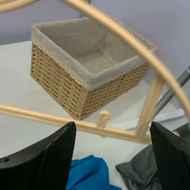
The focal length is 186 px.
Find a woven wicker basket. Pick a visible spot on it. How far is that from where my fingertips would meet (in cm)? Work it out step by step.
Where the fingertips would meet: pixel (111, 125), depth ≈ 14.9 cm
Woven wicker basket: pixel (84, 87), depth ≈ 47.5 cm
Ahead = object depth - fingertip depth = 47.5 - 14.9 = 32.6 cm
Right of the fingertips ≈ -7.5 cm
Down from the fingertips ≈ -5.4 cm
Straight-line distance = sqrt(ahead^2 + right^2 + down^2) = sqrt(32.6^2 + (-7.5)^2 + (-5.4)^2) = 33.9 cm
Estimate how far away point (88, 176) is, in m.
0.364
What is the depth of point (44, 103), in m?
0.566
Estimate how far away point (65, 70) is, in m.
0.487
